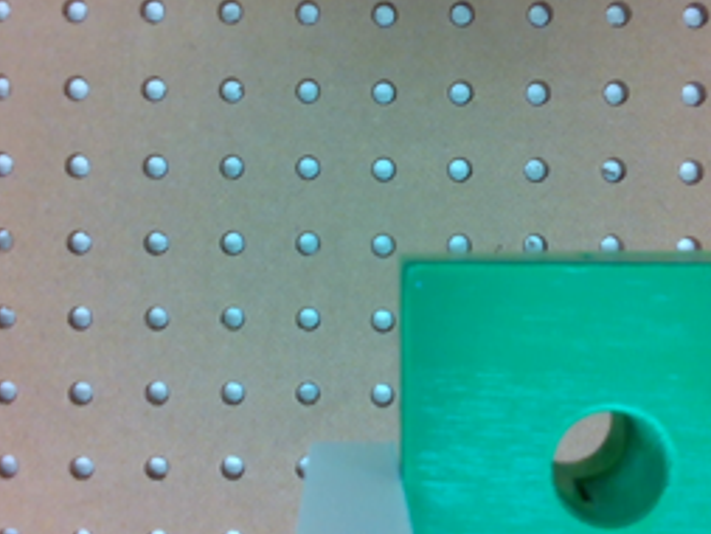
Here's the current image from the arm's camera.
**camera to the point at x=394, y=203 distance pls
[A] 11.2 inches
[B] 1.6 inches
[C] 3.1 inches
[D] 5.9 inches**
A

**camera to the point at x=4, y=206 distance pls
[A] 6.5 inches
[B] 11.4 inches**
B

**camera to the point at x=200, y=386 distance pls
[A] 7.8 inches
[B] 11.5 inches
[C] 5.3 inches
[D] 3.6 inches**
B

